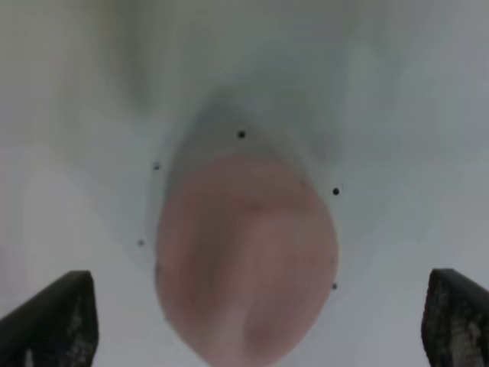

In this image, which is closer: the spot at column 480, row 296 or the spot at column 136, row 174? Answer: The spot at column 480, row 296, it seems.
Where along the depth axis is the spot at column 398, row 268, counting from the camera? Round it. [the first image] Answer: Somewhere near 7 inches.
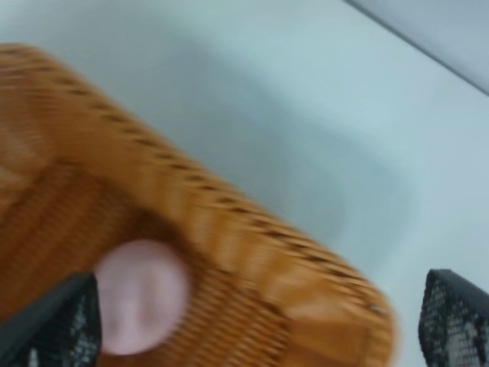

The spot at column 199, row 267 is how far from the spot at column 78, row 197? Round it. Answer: Around 4 inches.
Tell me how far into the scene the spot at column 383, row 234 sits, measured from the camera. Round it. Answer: Depth: 13 inches.
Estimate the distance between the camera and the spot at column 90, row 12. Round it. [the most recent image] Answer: Maybe 15 inches.
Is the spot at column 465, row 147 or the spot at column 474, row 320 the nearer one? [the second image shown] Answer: That's the spot at column 474, row 320.
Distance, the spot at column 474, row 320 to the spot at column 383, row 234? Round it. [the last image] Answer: It's about 10 inches.
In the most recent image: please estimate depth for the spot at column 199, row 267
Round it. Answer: 13 inches, roughly.
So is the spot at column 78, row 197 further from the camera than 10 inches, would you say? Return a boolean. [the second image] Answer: True
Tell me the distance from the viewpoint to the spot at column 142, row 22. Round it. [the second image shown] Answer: 15 inches.
